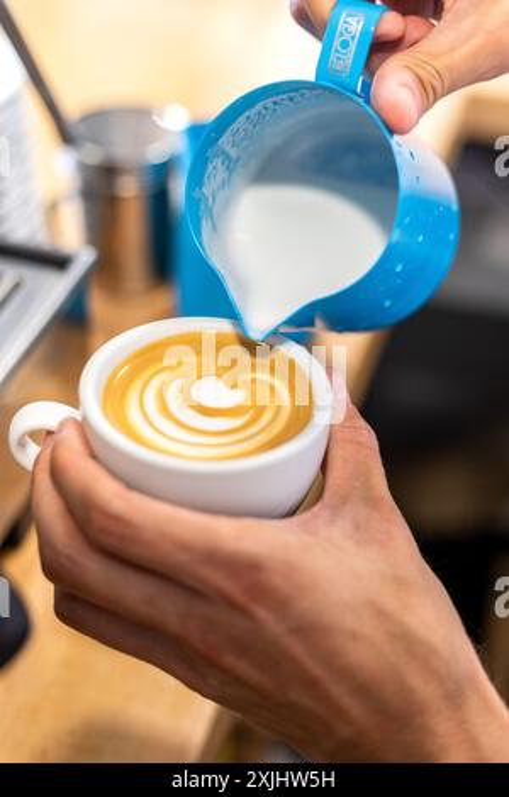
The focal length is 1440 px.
In this photo, of the point at (7, 333) and the white ceramic cup, the more distant one is the point at (7, 333).
Looking through the camera, the coffee crema is about 59.3cm away.
From where the picture was taken, the cup handle at (34, 424) is about 56.2cm away.
The distance between the camera and the point at (29, 682) comes out to 68.7cm.
The distance between the camera and the point at (365, 460) comes out to 56.9cm.
The estimated depth of the point at (379, 492) from the camera is 56.1cm.
